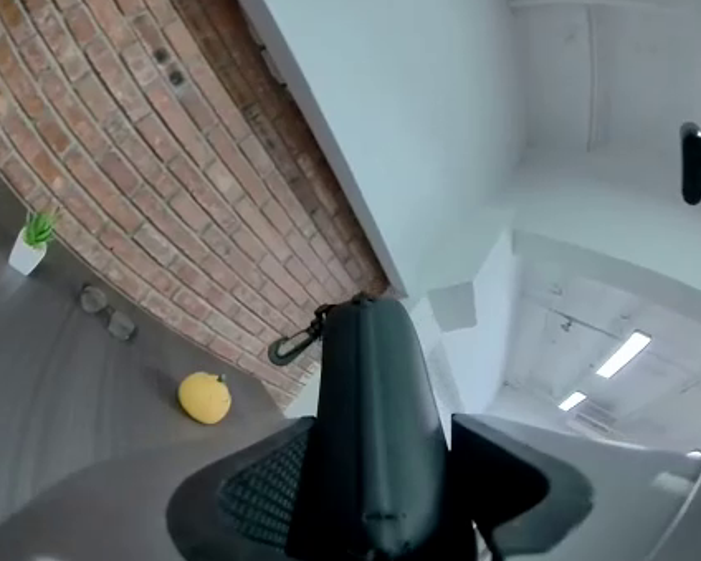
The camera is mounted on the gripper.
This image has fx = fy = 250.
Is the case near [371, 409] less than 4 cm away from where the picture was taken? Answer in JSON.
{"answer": false}
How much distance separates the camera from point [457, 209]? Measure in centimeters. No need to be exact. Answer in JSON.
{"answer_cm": 115}
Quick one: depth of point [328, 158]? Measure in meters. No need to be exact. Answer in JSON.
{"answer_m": 0.72}
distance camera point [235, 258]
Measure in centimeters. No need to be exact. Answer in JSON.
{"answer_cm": 71}
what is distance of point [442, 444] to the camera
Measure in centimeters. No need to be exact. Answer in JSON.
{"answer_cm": 8}
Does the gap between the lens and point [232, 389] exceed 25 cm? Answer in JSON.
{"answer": true}
